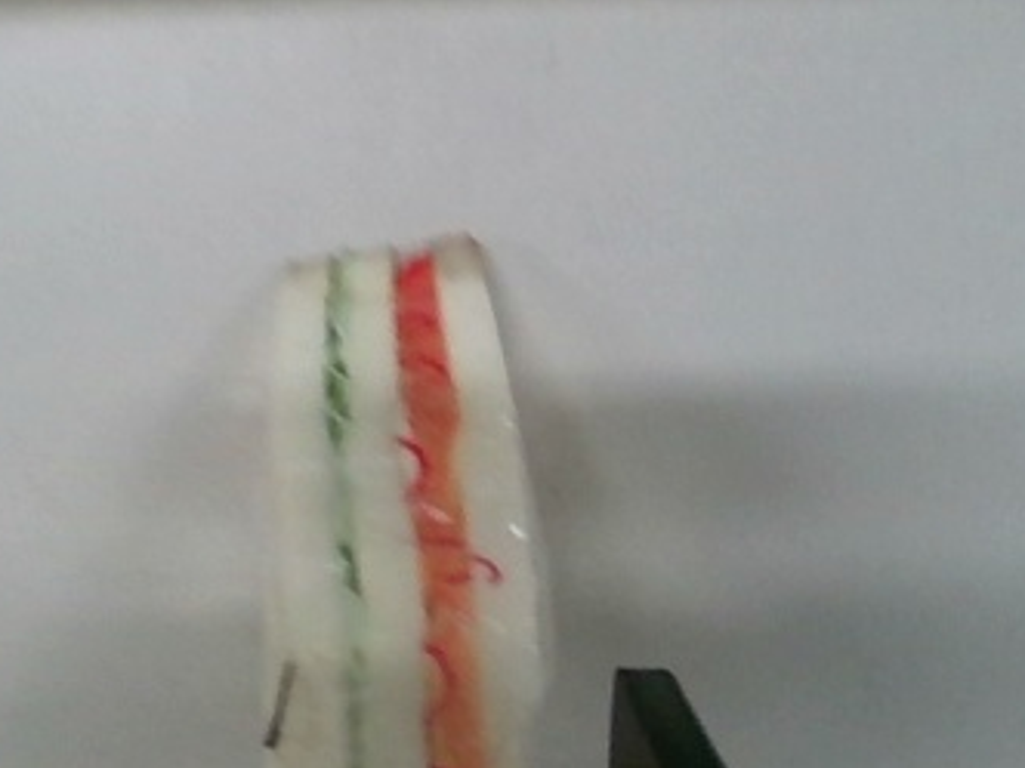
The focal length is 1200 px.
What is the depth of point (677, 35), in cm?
28.0
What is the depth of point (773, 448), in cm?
28.8
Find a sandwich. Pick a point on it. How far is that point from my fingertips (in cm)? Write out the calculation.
Where the fingertips would meet: at (268, 686), depth: about 16.3 cm
Sandwich: at (402, 593), depth: about 23.3 cm
Ahead = object depth - fingertip depth = 23.3 - 16.3 = 7.0 cm
Right of the fingertips: about 2.1 cm
Down from the fingertips: about 0.4 cm
Straight-line distance = sqrt(ahead^2 + right^2 + down^2) = sqrt(7.0^2 + 2.1^2 + 0.4^2) = 7.3 cm
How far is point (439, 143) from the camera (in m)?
0.28
